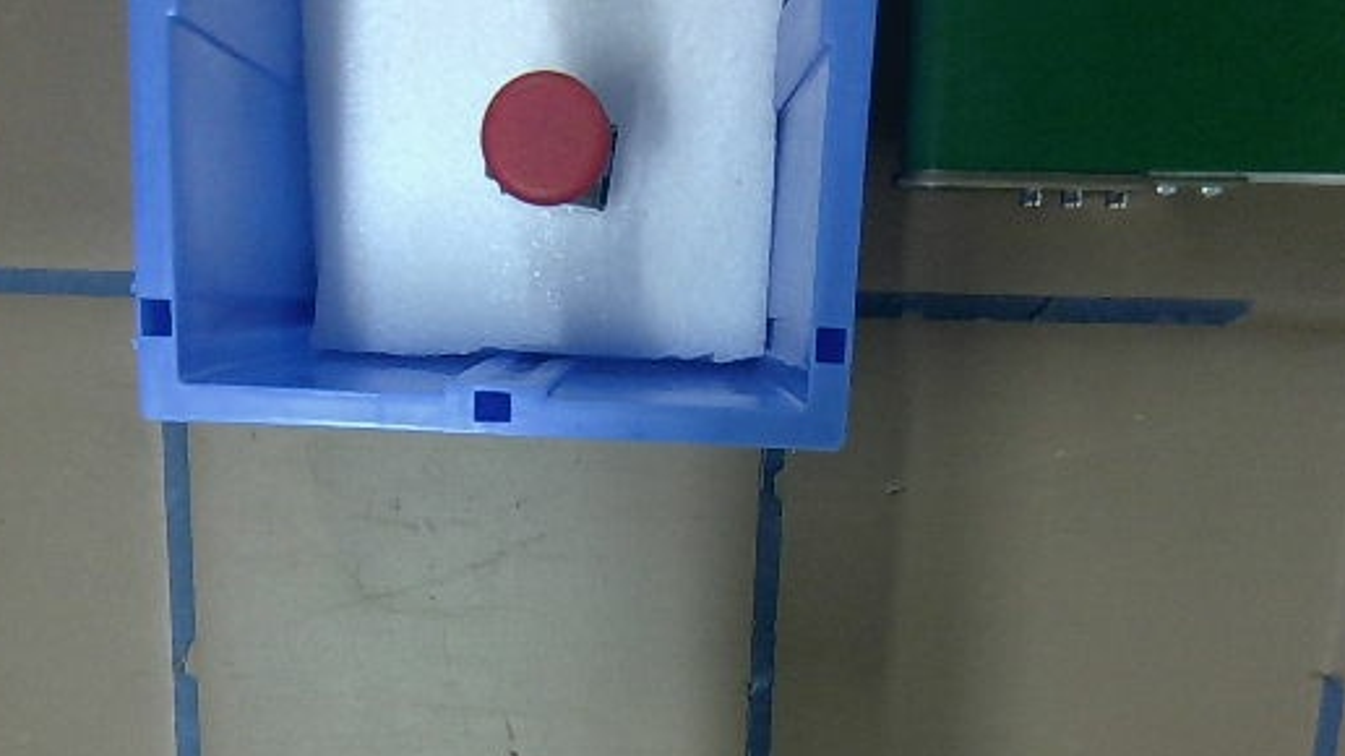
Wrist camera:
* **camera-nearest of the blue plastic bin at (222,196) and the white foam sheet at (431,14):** blue plastic bin
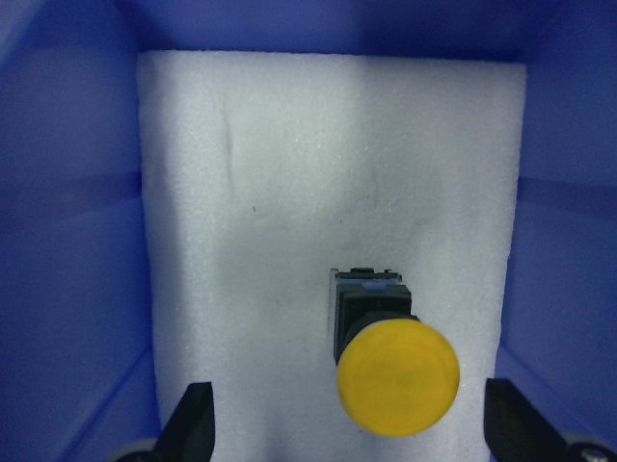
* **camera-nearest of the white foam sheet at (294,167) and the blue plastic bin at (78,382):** blue plastic bin
